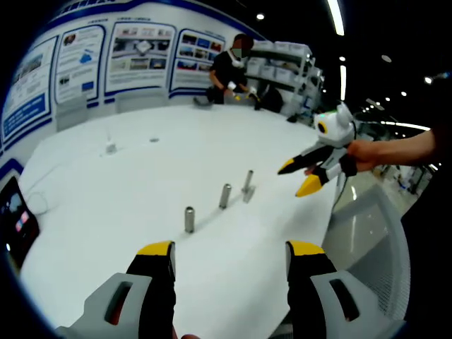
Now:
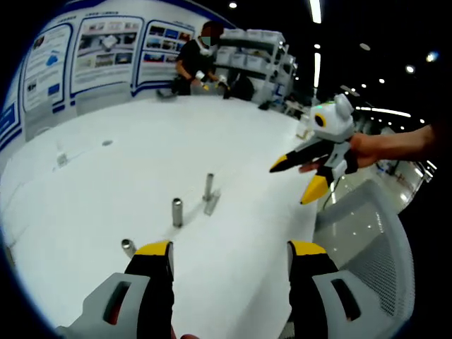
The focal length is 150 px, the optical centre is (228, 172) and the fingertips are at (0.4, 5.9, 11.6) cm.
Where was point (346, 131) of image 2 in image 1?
[345, 137]
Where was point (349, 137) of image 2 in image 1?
[348, 143]
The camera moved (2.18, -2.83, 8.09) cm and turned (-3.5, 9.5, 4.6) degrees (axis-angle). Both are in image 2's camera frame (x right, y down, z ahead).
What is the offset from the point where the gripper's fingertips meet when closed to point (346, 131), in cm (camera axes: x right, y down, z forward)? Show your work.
In image 1: (345, 137)
Lens distortion: too large to triangulate
Depth by eye ≈ 18.7 cm
Right of the camera ≈ 19.8 cm
Down from the camera ≈ -7.0 cm
Offset = (right, down, depth) − fingertips = (19.8, -7.0, 18.7) − (0.4, 5.9, 11.6) = (19.4, -12.9, 7.1) cm
Between the fingers? no
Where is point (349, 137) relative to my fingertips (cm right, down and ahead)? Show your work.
In image 1: (348, 143)
Lens distortion: too large to triangulate
Depth by eye ≈ 19.5 cm
Right of the camera ≈ 21.5 cm
Down from the camera ≈ -6.3 cm
Offset = (right, down, depth) − fingertips = (21.5, -6.3, 19.5) − (0.4, 5.9, 11.6) = (21.1, -12.2, 7.9) cm
Between the fingers? no
